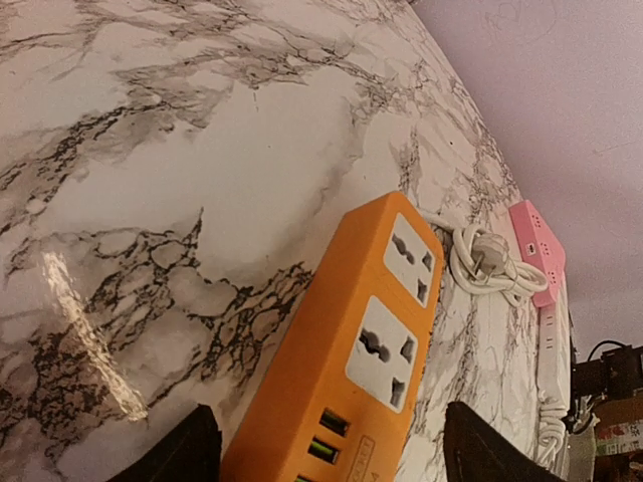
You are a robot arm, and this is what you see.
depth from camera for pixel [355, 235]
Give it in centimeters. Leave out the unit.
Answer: 14.2
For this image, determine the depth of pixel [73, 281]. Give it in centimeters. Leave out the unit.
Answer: 8.2
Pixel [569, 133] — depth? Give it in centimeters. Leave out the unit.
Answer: 50.1
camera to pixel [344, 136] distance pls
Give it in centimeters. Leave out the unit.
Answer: 20.1
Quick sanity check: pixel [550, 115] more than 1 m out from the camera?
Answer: no
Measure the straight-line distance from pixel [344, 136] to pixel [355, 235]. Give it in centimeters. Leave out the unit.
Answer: 8.7
